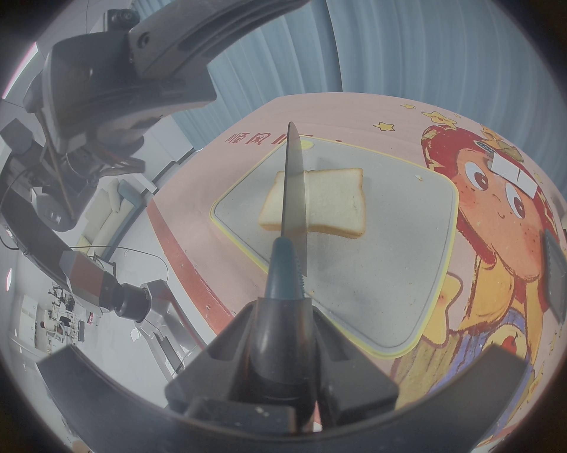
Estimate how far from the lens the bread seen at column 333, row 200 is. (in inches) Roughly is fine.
5 inches.
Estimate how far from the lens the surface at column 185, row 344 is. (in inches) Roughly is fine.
9 inches.
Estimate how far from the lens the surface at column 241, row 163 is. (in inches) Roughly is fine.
10 inches.
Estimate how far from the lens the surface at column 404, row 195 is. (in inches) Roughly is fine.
5 inches.
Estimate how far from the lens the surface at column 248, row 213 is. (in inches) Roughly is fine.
7 inches.
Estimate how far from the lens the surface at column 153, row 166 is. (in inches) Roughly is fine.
97 inches.
